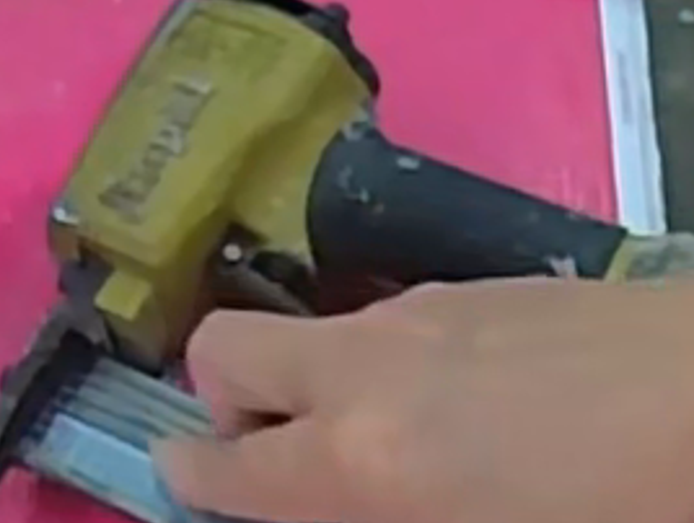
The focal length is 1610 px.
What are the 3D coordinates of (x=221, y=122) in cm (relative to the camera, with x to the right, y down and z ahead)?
(-3.5, -3.8, 44.3)

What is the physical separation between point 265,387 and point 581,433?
3.06 inches

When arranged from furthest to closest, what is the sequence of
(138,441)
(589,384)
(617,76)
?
(617,76)
(138,441)
(589,384)

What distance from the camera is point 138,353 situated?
0.441 metres

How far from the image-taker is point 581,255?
1.408 ft

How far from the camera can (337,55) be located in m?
0.466

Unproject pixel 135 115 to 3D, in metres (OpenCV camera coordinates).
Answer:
(-0.059, -0.041, 0.449)

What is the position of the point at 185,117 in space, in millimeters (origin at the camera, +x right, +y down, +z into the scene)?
(-45, -40, 445)

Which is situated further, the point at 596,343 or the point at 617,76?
the point at 617,76

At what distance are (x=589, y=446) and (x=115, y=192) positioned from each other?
0.529 feet

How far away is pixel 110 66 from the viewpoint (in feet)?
1.810

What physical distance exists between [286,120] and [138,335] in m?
0.072

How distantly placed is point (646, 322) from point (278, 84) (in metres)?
0.144

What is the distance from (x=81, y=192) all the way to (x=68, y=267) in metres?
0.021

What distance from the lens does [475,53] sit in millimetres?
546

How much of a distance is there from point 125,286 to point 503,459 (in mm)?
135

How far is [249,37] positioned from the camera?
0.458m

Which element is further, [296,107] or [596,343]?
[296,107]

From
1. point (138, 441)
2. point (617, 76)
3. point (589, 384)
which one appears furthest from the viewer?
point (617, 76)

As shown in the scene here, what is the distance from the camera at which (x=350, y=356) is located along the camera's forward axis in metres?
0.357

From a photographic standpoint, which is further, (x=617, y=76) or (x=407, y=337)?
(x=617, y=76)

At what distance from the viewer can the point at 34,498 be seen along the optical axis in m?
0.436

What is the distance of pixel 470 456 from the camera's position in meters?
0.336
